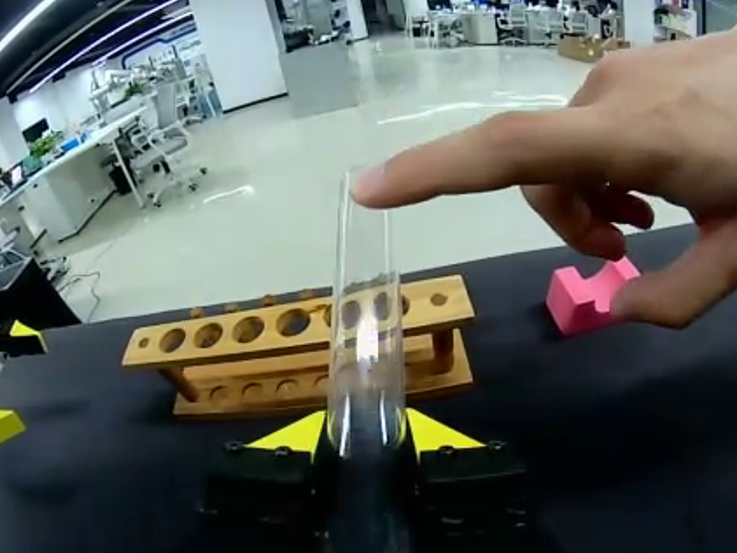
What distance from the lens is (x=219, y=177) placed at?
2.764m

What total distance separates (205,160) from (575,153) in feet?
11.926

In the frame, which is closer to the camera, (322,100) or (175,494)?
(175,494)

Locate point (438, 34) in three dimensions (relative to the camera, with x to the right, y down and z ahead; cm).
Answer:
(115.4, -409.3, 518.8)

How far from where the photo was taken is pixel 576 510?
0.167 m

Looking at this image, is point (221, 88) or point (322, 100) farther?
point (221, 88)

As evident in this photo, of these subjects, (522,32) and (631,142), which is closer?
(631,142)

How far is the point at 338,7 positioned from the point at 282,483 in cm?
693.6

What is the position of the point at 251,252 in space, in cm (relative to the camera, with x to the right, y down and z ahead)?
(-61.3, -12.4, 186.9)

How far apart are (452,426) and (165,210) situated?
2890mm

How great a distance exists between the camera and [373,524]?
8.2cm

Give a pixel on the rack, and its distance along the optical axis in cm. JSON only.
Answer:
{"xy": [303, 347], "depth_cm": 20.8}

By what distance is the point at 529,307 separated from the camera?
0.979 ft

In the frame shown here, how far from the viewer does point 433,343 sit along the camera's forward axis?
0.243 metres

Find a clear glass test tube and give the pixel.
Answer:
(361, 312)

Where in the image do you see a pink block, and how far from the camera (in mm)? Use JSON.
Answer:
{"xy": [592, 294], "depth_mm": 249}

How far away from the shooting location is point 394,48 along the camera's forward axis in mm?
5229

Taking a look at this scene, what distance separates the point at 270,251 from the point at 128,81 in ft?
11.335

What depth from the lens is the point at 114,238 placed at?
2.393 metres

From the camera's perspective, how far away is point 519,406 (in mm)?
232
